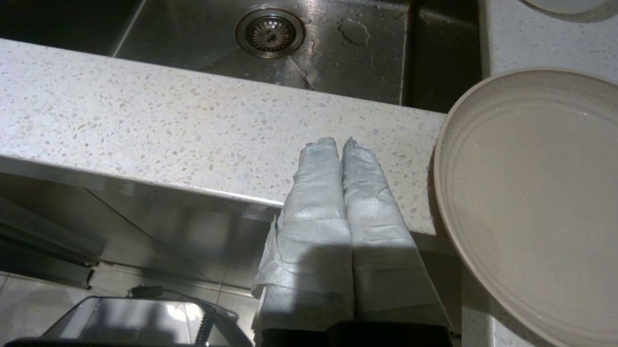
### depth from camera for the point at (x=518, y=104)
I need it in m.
about 0.273 meters

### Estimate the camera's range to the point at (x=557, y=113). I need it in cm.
about 27.4 centimeters

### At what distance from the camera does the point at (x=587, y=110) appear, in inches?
about 10.7 inches

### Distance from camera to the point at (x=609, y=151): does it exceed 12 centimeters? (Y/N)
Y

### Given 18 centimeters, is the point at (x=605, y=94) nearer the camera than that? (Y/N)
N

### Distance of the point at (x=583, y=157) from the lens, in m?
about 0.263 meters

